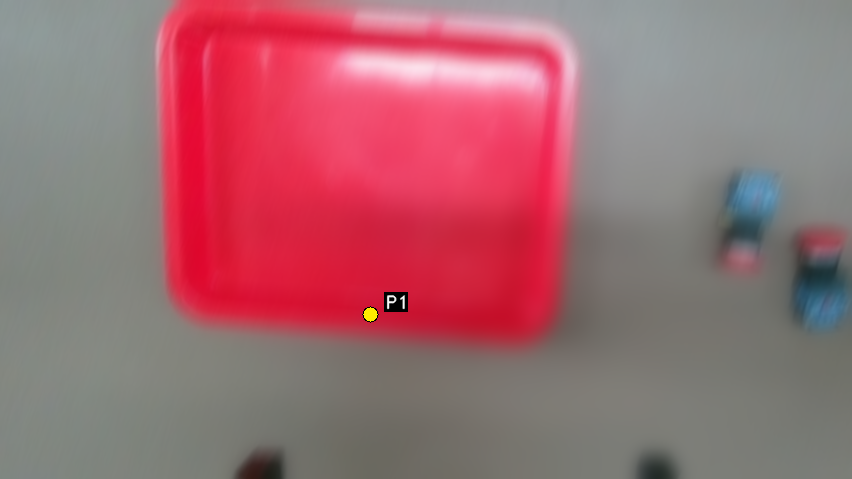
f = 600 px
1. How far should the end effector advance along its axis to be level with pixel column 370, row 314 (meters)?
0.361 m
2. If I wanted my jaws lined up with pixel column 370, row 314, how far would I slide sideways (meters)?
left: 0.104 m
